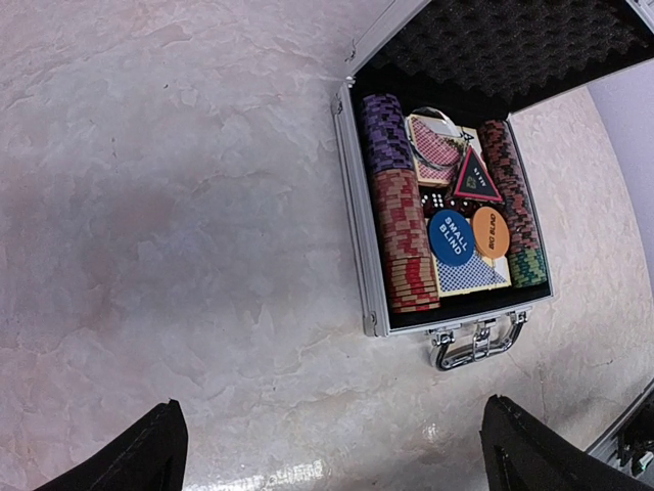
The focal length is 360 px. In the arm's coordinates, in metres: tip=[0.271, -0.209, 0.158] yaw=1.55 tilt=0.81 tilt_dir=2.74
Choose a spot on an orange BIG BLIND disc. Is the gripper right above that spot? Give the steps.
Orange BIG BLIND disc: pixel (488, 225)
Spot straight below the gripper: (249, 380)
Offset right in the image ≈ 0.201 m
Offset up in the image ≈ 0.122 m
Image right, in the arm's axes = (cos(yaw), sin(yaw)) = (cos(1.55), sin(1.55)) = (0.021, 1.000)
Image up, in the arm's axes = (-sin(yaw), cos(yaw)) = (-1.000, 0.021)
Move = offset right × image right + offset up × image up = 0.201 × (0.021, 1.000) + 0.122 × (-1.000, 0.021) = (-0.118, 0.204) m
Goal = tip + move = (0.271, -0.209) + (-0.118, 0.204) = (0.153, -0.005) m
Distance to move = √((-0.118)² + 0.204²) = 0.236 m
Lined up (within 0.02 m)? 0.236 ≥ 0.02, so no
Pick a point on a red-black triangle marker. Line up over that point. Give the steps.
Red-black triangle marker: pixel (475, 184)
Spot straight below the gripper: (249, 380)
Offset right in the image ≈ 0.185 m
Offset up in the image ≈ 0.157 m
Image right, in the arm's axes = (cos(yaw), sin(yaw)) = (cos(1.55), sin(1.55)) = (0.021, 1.000)
Image up, in the arm's axes = (-sin(yaw), cos(yaw)) = (-1.000, 0.021)
Move = offset right × image right + offset up × image up = 0.185 × (0.021, 1.000) + 0.157 × (-1.000, 0.021) = (-0.153, 0.188) m
Goal = tip + move = (0.271, -0.209) + (-0.153, 0.188) = (0.118, -0.021) m
Distance to move = √((-0.153)² + 0.188²) = 0.242 m
Lined up already (within 0.02 m)? 0.242 ≥ 0.02, so no
